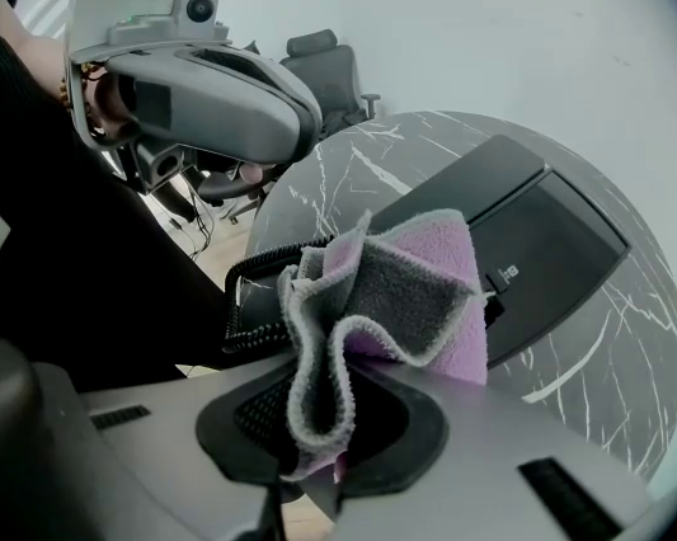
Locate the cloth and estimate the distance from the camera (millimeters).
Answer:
[404,300], 100 millimeters

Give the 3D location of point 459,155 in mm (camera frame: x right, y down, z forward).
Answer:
(208, -191, 267)

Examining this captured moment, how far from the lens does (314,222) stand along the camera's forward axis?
22.6 cm

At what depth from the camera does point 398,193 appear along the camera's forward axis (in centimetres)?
23.4

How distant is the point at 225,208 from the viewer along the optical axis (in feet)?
4.44

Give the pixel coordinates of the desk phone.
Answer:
[548,235]

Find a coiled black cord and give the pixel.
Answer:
[231, 297]

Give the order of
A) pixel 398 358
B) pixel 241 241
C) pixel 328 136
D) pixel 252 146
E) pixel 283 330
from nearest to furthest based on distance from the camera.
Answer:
1. pixel 252 146
2. pixel 398 358
3. pixel 283 330
4. pixel 328 136
5. pixel 241 241

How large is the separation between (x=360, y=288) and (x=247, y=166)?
0.341 ft

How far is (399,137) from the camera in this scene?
0.32 metres

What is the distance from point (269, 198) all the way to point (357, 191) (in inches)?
5.27

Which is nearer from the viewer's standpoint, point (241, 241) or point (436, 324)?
point (436, 324)

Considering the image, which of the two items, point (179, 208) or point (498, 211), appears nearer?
point (498, 211)

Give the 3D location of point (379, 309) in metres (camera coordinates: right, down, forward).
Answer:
(0.022, 0.021, 0.103)

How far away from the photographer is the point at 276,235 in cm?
22.4

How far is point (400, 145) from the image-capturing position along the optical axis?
0.31 metres

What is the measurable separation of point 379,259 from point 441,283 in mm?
35

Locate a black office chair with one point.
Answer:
[327,62]

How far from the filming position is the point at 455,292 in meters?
0.09

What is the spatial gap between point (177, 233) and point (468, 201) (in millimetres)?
2290

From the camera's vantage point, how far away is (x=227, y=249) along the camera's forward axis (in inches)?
51.83
